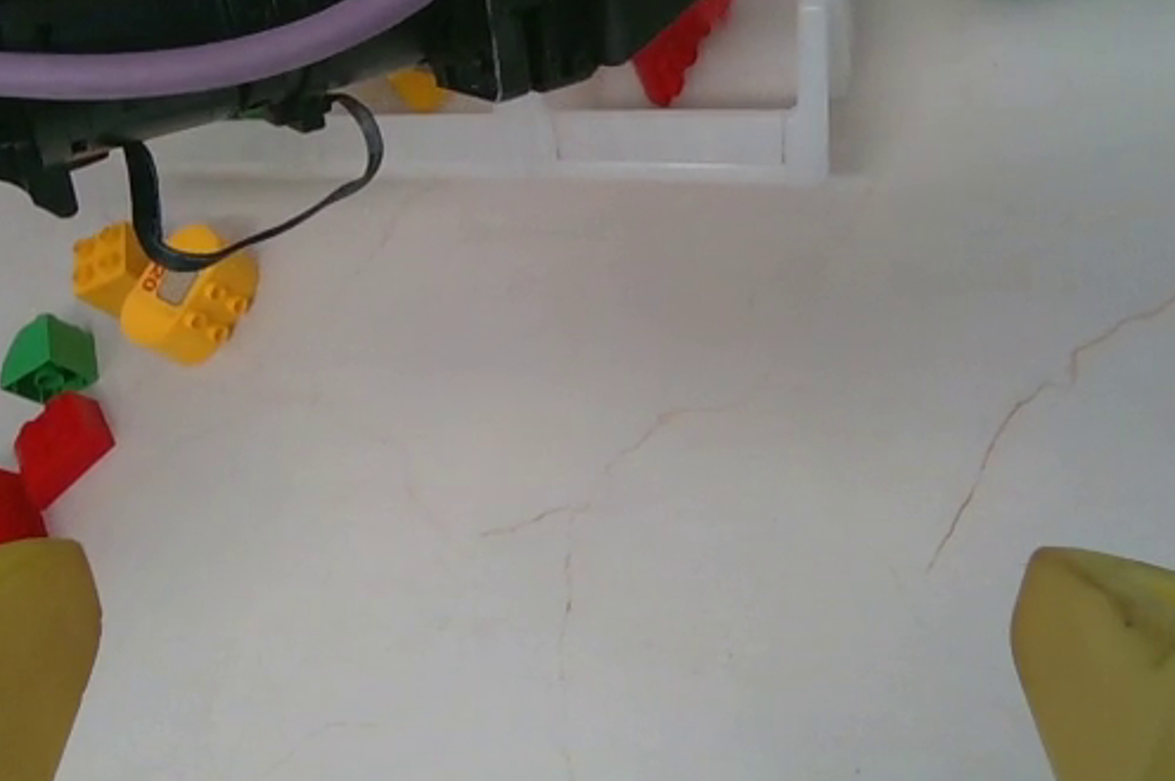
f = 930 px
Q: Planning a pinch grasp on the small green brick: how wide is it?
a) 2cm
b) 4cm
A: b)
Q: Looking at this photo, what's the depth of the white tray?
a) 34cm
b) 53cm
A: a)
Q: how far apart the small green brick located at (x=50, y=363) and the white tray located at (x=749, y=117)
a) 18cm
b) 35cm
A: b)
